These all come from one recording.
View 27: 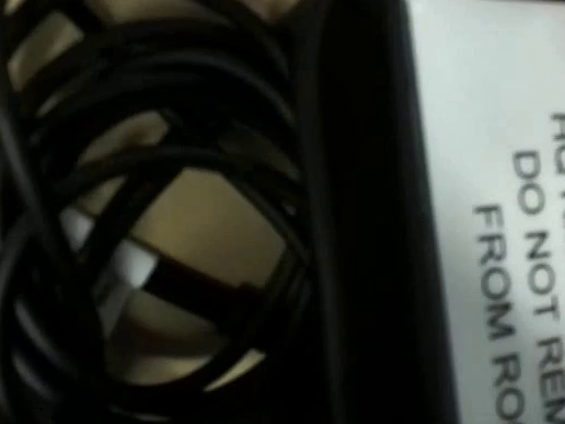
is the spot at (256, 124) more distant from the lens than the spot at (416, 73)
Yes.

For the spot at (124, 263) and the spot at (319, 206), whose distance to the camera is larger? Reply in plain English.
Ranking the spot at (124, 263) and the spot at (319, 206) by depth, the farther comes out as the spot at (124, 263).

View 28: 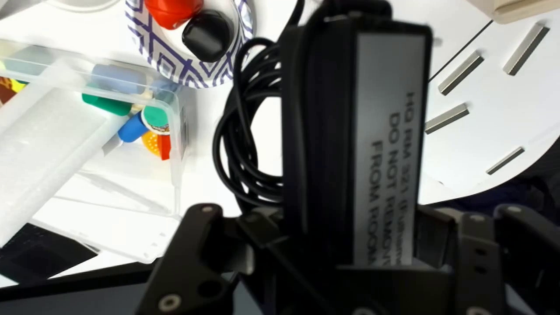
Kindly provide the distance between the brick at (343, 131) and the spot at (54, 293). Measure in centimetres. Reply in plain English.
The brick at (343, 131) and the spot at (54, 293) are 299.9 centimeters apart.

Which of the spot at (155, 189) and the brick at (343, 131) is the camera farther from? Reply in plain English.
Out of the spot at (155, 189) and the brick at (343, 131), the one further from the camera is the spot at (155, 189).

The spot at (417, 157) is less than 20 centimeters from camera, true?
Yes.

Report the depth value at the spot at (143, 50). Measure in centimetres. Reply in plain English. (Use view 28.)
The depth of the spot at (143, 50) is 39.1 centimeters.

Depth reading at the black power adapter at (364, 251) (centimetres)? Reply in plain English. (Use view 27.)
The distance from the camera to the black power adapter at (364, 251) is 11.3 centimeters.

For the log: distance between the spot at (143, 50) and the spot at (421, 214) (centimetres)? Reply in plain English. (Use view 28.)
Straight-line distance, the spot at (143, 50) to the spot at (421, 214): 37.8 centimeters.

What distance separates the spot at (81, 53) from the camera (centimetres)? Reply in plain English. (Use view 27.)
The z-distance from the camera to the spot at (81, 53) is 13.0 centimeters.

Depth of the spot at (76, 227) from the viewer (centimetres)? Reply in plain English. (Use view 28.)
By my estimate, the spot at (76, 227) is 69.8 centimeters from the camera.

